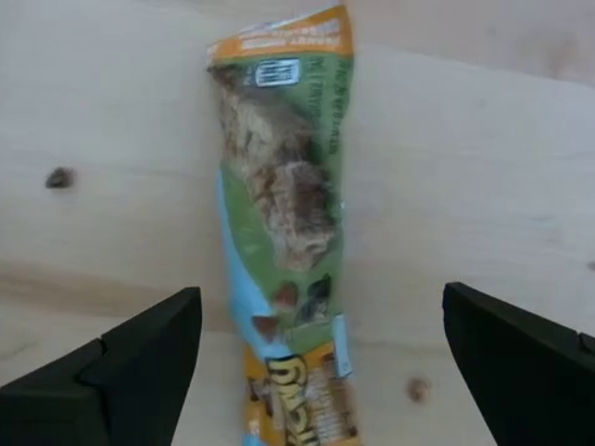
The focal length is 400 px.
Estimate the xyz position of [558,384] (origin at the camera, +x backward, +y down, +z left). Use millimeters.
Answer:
(-68, 27, -44)

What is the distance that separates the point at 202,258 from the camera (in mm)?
124

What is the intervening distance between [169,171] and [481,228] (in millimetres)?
100

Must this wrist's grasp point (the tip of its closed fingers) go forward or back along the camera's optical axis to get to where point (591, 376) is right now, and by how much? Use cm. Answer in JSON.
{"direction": "back", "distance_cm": 4.8}

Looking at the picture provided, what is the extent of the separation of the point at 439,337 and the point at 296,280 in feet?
0.203

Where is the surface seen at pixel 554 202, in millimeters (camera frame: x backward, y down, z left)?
(-133, -7, -83)

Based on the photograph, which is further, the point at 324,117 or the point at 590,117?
the point at 590,117

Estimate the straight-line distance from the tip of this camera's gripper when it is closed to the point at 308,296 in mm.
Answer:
5

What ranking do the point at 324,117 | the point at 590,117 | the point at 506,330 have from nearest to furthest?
the point at 506,330 → the point at 324,117 → the point at 590,117

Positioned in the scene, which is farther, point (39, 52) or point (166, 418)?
point (39, 52)

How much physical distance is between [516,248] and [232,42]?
0.109 meters

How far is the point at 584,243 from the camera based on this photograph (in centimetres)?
13.6

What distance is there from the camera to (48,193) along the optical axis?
11.6 centimetres

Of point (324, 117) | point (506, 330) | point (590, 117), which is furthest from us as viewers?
point (590, 117)

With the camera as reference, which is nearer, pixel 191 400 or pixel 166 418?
pixel 166 418

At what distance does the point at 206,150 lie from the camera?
4.69 inches

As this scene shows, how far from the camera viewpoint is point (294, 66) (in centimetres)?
10.1

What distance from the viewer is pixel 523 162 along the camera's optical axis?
13.0 centimetres

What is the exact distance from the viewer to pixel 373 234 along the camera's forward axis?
0.128 meters

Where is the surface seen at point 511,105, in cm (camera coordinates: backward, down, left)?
(-12.7, -3.6, -6.6)

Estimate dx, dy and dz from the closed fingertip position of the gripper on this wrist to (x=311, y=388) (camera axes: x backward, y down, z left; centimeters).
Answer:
(0.0, 2.5, 0.2)

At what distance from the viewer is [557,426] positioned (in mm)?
69

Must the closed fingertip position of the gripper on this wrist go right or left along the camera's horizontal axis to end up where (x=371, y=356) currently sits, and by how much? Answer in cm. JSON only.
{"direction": "right", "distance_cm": 1.9}

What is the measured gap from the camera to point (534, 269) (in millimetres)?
136

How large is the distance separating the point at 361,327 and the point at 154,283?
68mm

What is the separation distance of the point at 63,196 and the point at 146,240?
28 mm

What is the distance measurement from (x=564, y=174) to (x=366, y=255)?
0.069 meters
